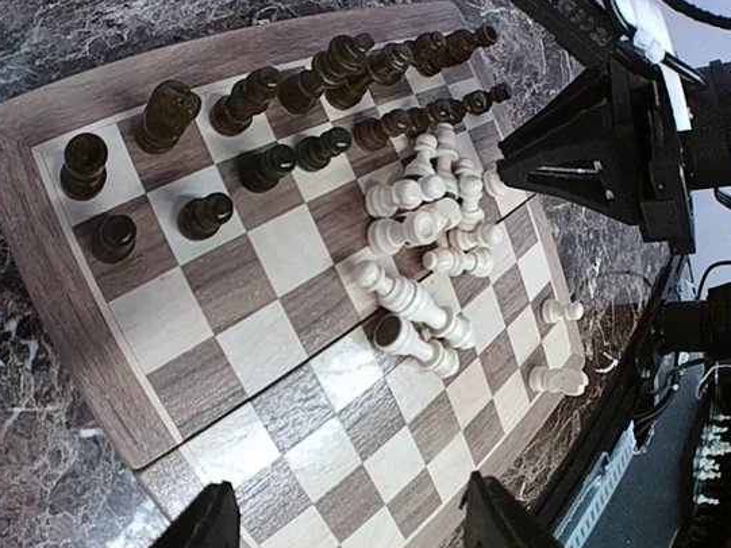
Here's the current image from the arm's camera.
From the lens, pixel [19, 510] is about 134 mm away.
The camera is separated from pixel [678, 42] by 473 mm.
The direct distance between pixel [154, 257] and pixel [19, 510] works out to 123 mm.
